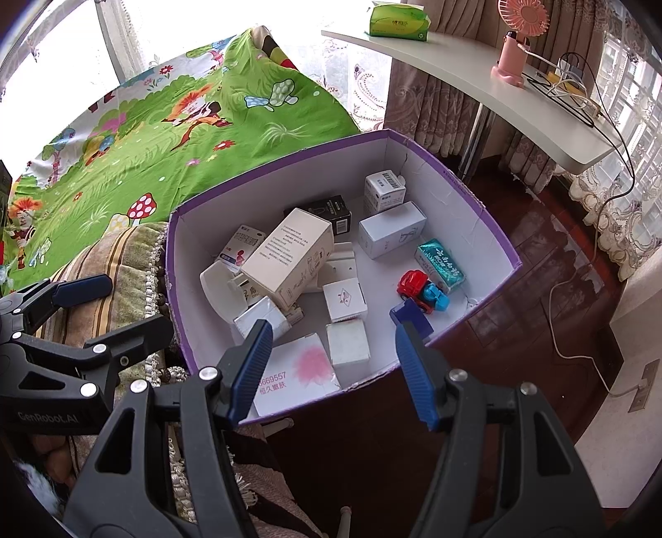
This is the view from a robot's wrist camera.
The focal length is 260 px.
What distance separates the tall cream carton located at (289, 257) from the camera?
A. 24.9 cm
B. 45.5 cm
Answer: A. 24.9 cm
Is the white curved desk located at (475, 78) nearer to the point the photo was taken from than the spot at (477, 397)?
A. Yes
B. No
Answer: B. No
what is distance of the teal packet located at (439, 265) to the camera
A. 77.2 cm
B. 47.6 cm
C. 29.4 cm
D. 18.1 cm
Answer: C. 29.4 cm
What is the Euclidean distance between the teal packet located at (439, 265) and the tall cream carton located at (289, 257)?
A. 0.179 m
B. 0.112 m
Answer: A. 0.179 m
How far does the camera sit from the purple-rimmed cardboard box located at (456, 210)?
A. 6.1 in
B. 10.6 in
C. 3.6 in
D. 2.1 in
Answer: B. 10.6 in
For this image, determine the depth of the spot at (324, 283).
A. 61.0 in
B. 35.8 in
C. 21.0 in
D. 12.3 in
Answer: D. 12.3 in
